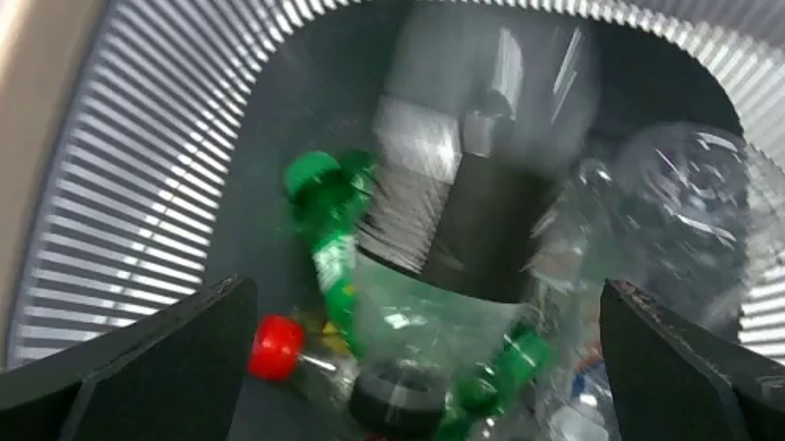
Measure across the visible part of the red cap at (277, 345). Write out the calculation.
Actual size ~ 2.9 cm
Edges: (266, 380), (287, 317)
Size in pixels = sqrt((287 - 266)**2 + (380 - 317)**2) = 66 px
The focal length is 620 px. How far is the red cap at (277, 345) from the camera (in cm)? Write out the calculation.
Depth = focal length * actual size / size in pixels = 620 * 2.9 / 66 = 27.2 cm
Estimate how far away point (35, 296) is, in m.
0.176
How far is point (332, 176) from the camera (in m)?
0.319
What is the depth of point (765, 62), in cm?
22.9
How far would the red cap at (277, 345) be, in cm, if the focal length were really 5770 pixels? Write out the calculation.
Depth = focal length * actual size / size in pixels = 5770 * 2.9 / 66 = 253.5 cm
